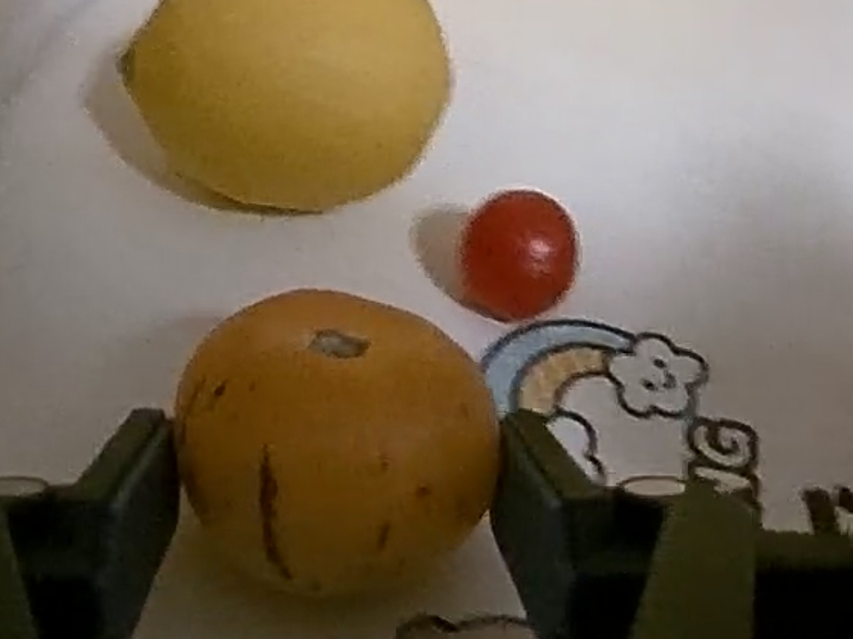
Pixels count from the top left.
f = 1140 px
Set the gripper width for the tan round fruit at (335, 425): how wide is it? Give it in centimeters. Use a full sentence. The span of the tan round fruit at (335, 425) from edge to edge is 4.0 cm.
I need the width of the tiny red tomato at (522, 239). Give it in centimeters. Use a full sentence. The width of the tiny red tomato at (522, 239) is 2.3 cm.
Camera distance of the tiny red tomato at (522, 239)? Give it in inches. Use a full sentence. The tiny red tomato at (522, 239) has a depth from the camera of 8.4 in.
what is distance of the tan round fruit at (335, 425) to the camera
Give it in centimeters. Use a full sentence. The depth of the tan round fruit at (335, 425) is 13.2 cm.
